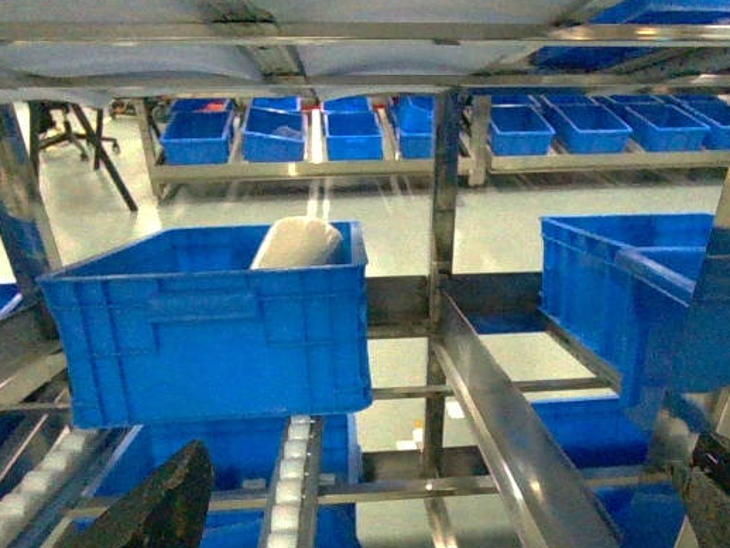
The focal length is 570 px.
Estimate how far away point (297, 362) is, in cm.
58.0
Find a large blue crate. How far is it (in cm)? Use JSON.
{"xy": [178, 334], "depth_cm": 56.2}
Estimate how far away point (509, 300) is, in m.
0.99
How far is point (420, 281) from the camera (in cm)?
103.1
